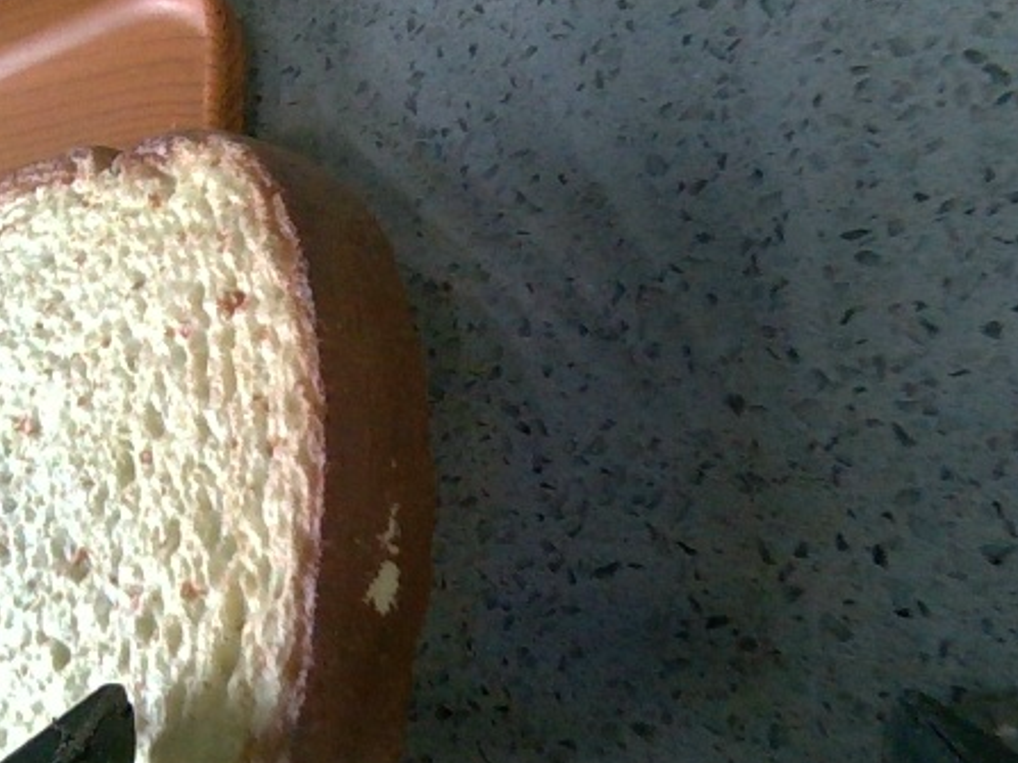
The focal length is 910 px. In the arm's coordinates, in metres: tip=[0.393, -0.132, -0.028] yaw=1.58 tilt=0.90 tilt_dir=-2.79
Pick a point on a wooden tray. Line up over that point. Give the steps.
Wooden tray: at (112, 51)
Spot straight below the gripper: (563, 730)
Offset right in the picture ≈ -0.084 m
Offset up in the picture ≈ 0.131 m
Picture right, in the arm's axes = (cos(yaw), sin(yaw)) = (cos(1.58), sin(1.58)) = (-0.009, 1.000)
Picture up, in the arm's axes = (-sin(yaw), cos(yaw)) = (-1.000, -0.009)
Move = offset right × picture right + offset up × picture up = -0.084 × (-0.009, 1.000) + 0.131 × (-1.000, -0.009) = (-0.130, -0.085) m
Target = tip + move = (0.393, -0.132) + (-0.130, -0.085) = (0.263, -0.217) m
Length of the move = √((-0.130)² + (-0.085)²) = 0.155 m
Lined up already (within 0.02 m)? 0.155 ≥ 0.02, so no
